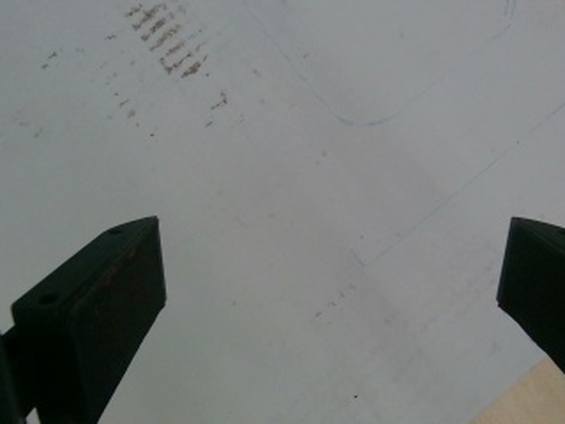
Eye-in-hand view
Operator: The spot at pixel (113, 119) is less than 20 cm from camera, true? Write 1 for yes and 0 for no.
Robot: 0
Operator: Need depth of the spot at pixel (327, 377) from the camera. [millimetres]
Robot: Looks like 254 mm.
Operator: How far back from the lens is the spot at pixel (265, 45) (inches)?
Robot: I'd say 11.3 in.
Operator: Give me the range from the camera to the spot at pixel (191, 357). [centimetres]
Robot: I'd estimate 25.7 cm.
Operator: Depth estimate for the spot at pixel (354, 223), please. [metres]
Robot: Looks like 0.268 m.
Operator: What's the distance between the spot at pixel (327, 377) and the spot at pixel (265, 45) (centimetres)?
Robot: Just about 24.1 cm.
